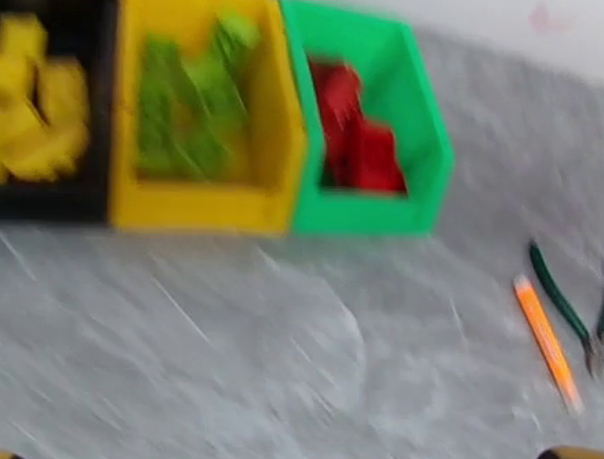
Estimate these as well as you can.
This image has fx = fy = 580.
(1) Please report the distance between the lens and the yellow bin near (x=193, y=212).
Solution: 369 mm
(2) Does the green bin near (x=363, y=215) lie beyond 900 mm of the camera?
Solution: no
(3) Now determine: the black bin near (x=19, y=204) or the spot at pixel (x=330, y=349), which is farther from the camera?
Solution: the spot at pixel (x=330, y=349)
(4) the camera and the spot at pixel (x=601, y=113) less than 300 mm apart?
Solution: no
